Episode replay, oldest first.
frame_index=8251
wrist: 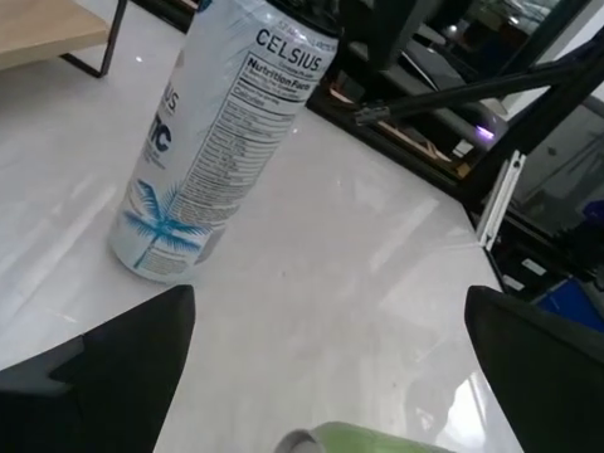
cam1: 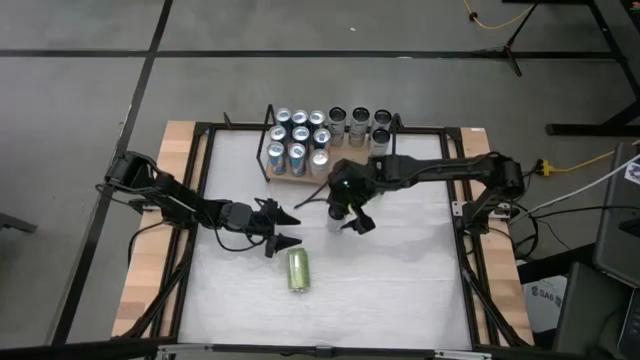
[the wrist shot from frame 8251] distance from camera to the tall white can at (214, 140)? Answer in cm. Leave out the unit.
16.3
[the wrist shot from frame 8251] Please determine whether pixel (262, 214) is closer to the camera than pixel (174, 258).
no
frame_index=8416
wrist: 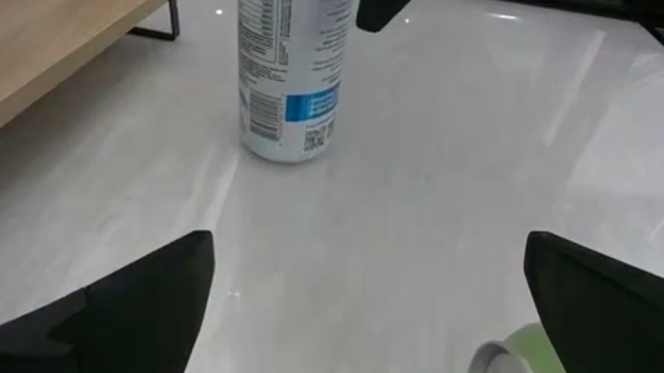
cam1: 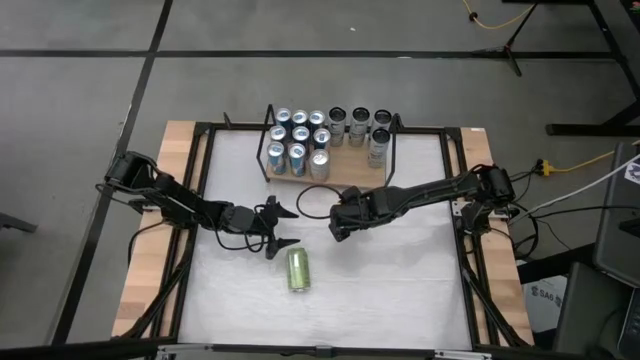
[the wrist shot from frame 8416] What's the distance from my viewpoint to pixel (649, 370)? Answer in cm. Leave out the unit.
7.3
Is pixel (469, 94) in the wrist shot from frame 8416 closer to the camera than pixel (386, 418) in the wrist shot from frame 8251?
no
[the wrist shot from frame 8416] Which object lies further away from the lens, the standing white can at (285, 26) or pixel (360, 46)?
pixel (360, 46)
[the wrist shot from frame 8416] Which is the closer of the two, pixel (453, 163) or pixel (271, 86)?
pixel (271, 86)
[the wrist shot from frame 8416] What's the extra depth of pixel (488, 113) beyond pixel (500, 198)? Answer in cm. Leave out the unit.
7.2
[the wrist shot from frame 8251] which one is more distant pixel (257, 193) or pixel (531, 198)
pixel (531, 198)
